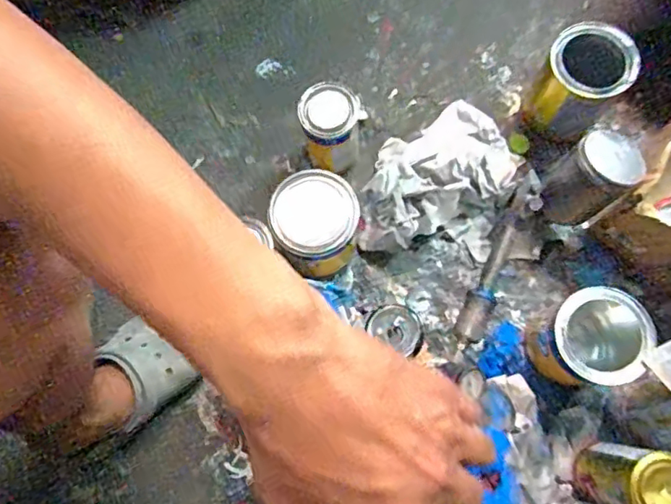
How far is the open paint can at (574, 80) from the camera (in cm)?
75.1
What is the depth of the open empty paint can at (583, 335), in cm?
65.1
